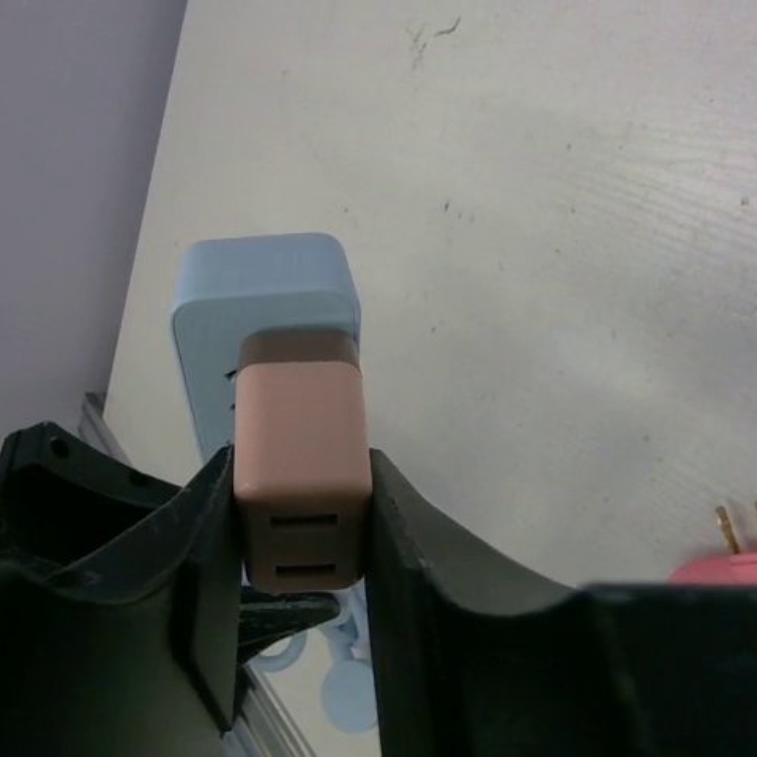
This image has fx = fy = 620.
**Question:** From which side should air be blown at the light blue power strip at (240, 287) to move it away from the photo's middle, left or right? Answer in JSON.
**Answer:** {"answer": "right"}

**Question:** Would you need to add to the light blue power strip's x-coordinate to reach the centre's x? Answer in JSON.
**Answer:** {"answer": "yes"}

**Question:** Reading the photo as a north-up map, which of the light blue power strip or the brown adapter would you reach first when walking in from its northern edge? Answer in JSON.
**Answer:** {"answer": "the light blue power strip"}

